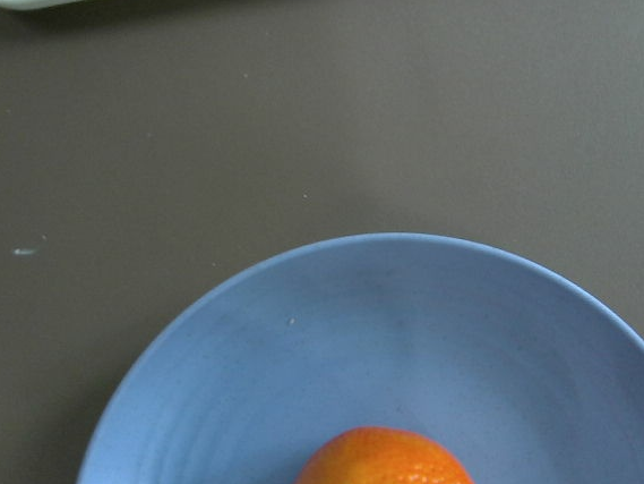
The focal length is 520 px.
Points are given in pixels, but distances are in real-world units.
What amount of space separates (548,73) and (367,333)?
0.423ft

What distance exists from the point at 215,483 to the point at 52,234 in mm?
118

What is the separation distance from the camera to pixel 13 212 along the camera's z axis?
0.215m

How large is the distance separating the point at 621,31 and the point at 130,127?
0.675ft

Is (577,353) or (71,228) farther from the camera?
(71,228)

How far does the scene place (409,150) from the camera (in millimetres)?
213

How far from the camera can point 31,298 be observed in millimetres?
213

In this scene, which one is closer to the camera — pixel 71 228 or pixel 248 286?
pixel 248 286

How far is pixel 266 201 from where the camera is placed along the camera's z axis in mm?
213

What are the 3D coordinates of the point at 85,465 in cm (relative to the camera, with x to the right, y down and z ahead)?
(-7.7, 7.3, 17.1)

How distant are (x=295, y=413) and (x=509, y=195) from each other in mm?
121

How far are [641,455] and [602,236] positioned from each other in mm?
82

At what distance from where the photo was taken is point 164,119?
8.47 inches

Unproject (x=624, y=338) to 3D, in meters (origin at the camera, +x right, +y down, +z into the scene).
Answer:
(0.104, 0.033, 0.180)

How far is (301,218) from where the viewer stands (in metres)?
0.213

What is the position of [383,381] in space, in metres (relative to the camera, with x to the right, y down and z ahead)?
(0.024, 0.054, 0.202)

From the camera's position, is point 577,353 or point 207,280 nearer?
point 577,353

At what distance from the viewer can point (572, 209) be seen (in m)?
0.211

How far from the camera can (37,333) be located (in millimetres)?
212

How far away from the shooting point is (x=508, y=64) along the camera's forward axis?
21.4 cm

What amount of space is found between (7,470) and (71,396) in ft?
0.130
